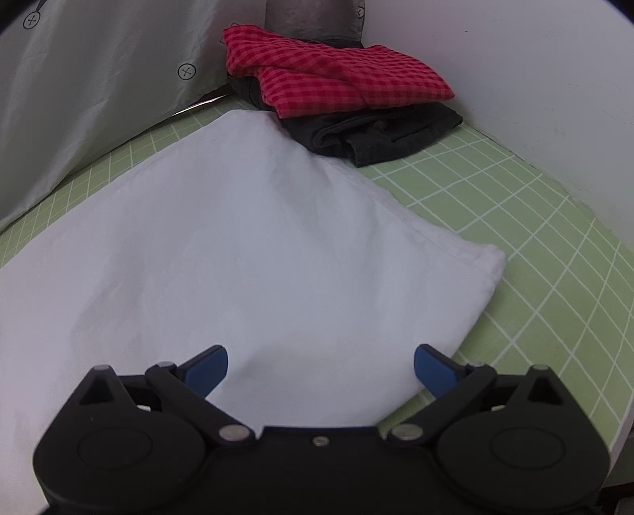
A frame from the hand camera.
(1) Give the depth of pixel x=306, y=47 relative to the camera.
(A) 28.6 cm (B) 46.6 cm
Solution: (A)
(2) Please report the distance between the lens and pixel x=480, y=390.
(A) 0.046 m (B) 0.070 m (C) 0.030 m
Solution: (B)
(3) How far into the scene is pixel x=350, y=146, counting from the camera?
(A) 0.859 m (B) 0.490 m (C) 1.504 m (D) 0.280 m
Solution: (D)
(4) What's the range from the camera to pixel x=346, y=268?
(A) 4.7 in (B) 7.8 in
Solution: (B)
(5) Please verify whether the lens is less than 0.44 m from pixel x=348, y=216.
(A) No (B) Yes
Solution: (B)
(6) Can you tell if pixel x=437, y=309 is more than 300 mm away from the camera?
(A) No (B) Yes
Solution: (A)
